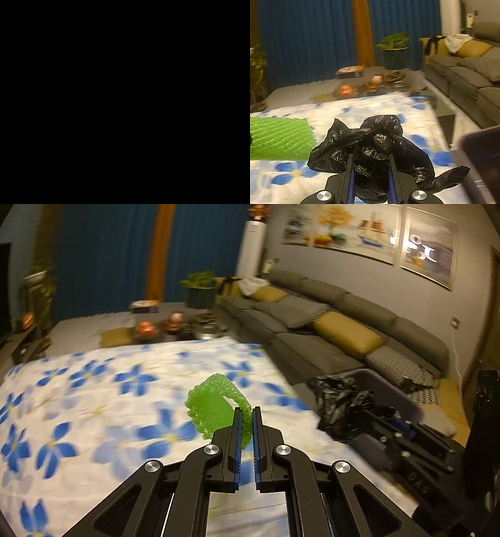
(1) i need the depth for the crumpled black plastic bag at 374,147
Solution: 0.11 meters.
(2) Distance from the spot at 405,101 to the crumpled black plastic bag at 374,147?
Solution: 0.44 meters.
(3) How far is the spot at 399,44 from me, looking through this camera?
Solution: 1.38 meters.
